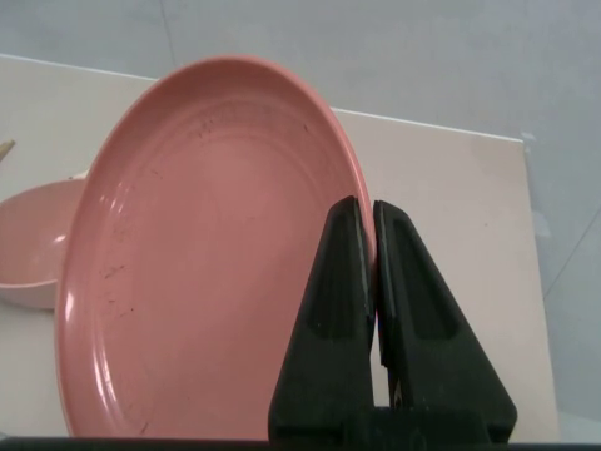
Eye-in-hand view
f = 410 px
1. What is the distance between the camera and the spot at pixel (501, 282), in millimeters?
458 mm.
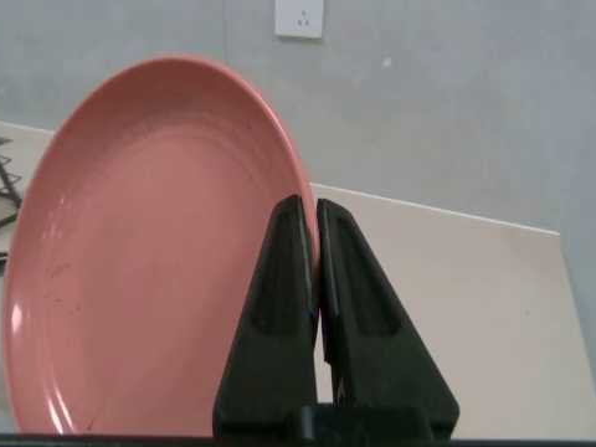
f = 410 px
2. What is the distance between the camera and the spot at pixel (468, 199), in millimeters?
713 mm.
